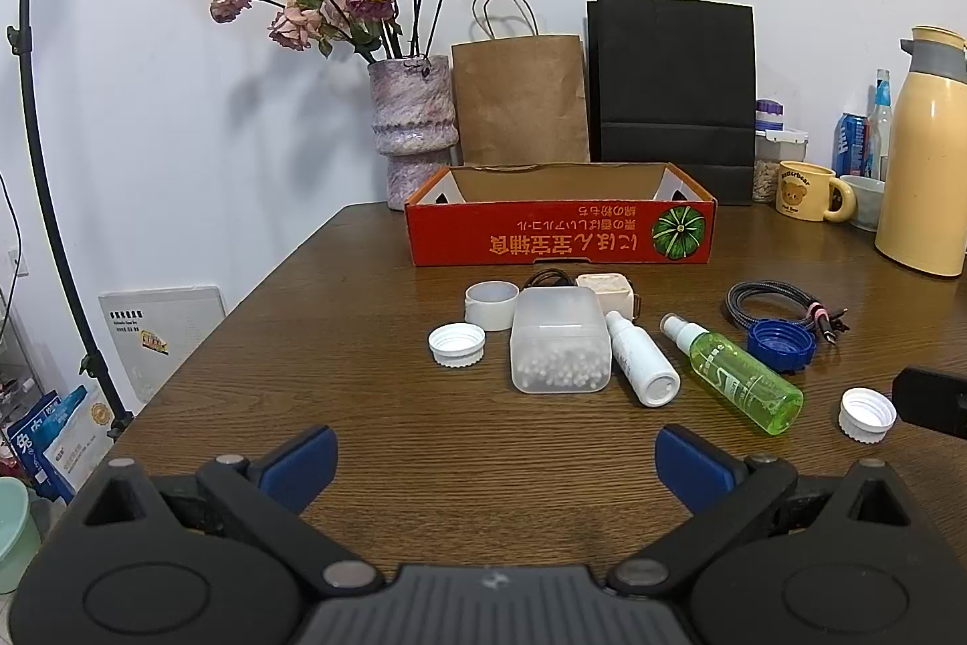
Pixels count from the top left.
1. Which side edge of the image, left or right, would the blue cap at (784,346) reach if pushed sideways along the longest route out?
left
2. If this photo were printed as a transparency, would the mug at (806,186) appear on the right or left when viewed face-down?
left
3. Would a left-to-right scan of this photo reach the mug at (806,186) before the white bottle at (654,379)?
no
